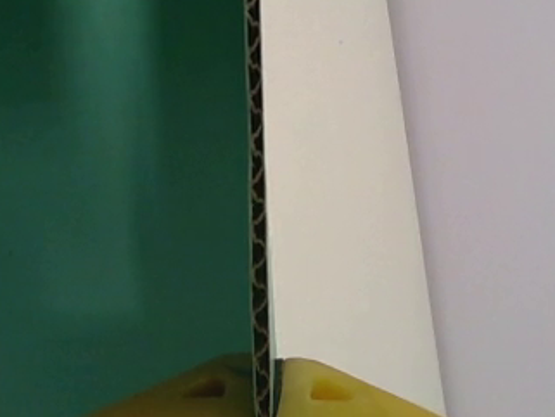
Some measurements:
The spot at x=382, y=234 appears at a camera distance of 47 cm.
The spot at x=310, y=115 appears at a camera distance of 36 cm.
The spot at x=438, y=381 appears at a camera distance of 59 cm.
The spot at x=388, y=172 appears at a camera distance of 48 cm.
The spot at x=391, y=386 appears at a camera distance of 48 cm.
